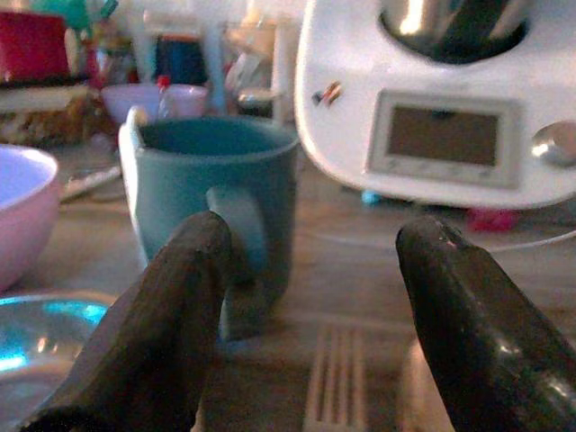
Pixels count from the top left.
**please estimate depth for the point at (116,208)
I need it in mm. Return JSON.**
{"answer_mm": 329}

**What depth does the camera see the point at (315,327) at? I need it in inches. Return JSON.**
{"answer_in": 7.7}

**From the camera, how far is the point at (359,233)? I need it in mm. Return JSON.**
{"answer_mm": 305}

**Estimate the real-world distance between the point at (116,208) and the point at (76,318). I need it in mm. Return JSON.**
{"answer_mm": 183}

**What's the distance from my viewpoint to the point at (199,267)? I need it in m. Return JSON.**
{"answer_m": 0.071}

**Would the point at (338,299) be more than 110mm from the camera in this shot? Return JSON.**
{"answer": true}

